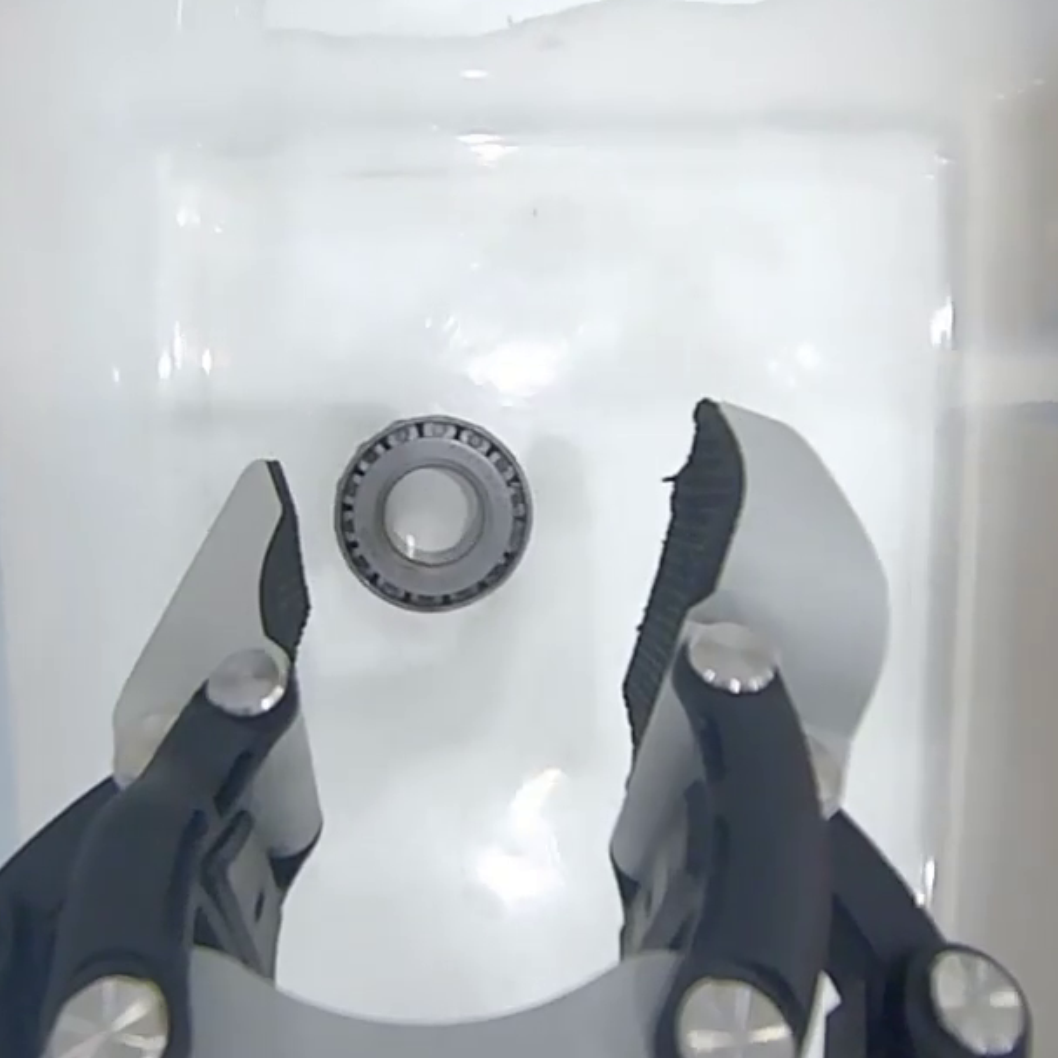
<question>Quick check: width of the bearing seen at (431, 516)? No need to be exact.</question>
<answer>roughly 0.04 m</answer>
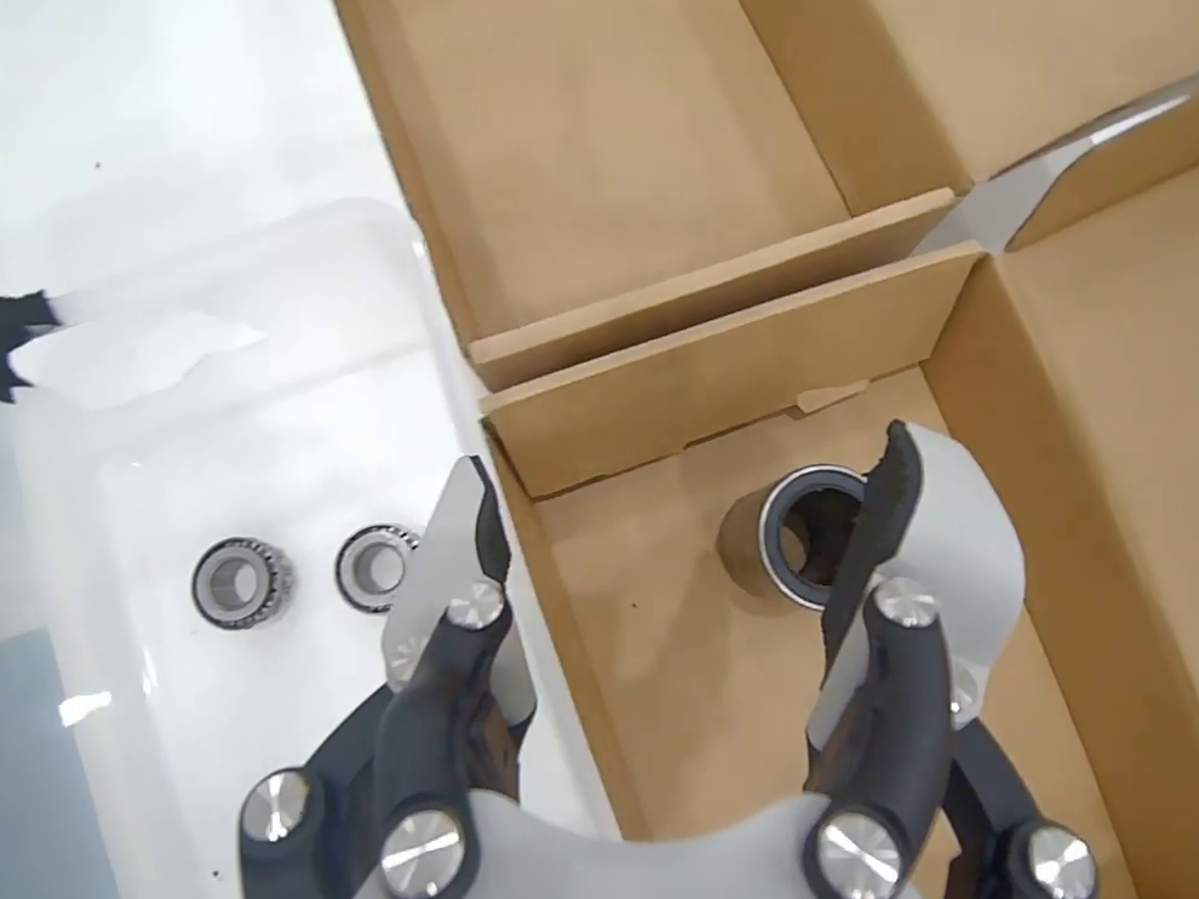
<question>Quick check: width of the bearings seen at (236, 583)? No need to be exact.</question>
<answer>roughly 0.04 m</answer>
